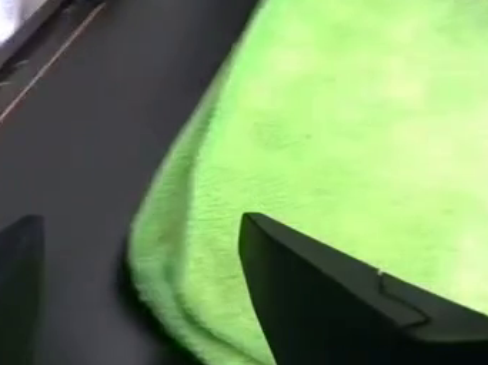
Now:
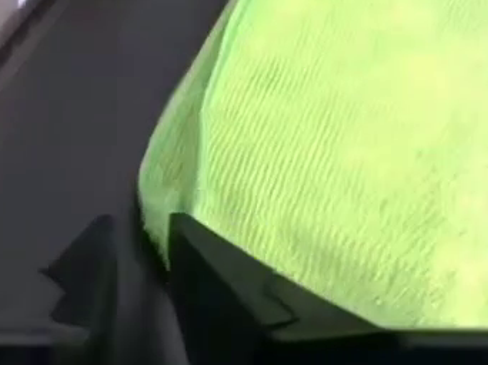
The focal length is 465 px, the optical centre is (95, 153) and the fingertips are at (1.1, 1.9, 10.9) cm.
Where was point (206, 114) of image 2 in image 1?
[204, 170]
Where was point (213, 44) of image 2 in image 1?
[214, 95]
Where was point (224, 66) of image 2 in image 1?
[224, 120]
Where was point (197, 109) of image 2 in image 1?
[196, 163]
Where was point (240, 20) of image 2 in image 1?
[243, 71]
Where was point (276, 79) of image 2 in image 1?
[275, 139]
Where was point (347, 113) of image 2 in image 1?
[345, 181]
